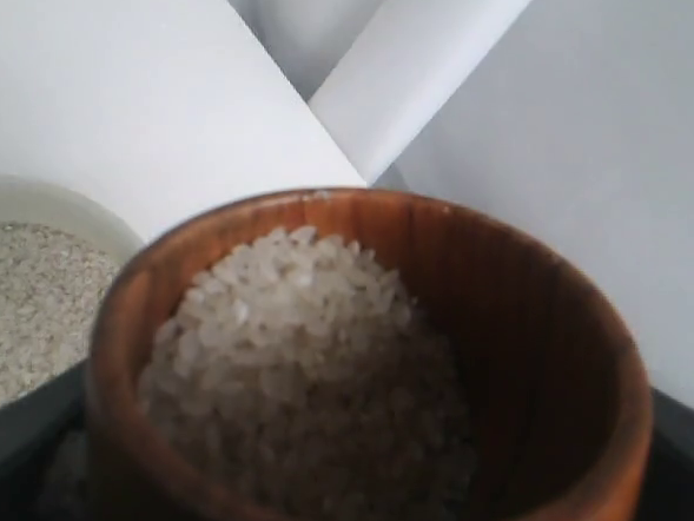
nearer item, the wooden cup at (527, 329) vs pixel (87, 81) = The wooden cup at (527, 329)
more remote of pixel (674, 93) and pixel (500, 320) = Pixel (674, 93)
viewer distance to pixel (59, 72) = 0.338 meters
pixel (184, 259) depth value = 0.095 meters
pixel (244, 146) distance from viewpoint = 0.378 meters
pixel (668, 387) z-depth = 0.390 meters
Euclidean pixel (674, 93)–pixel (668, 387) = 0.189 meters
